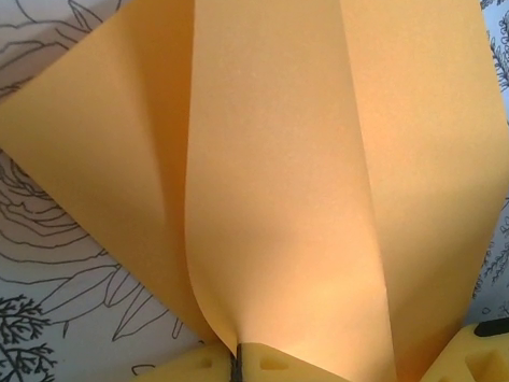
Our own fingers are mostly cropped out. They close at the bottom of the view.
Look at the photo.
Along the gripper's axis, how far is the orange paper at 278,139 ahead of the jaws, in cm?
0.9cm from the fingertips.
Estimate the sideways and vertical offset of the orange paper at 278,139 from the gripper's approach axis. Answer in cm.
You'd move 0.8cm right and 4.9cm up.
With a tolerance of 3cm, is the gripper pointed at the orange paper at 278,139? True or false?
False
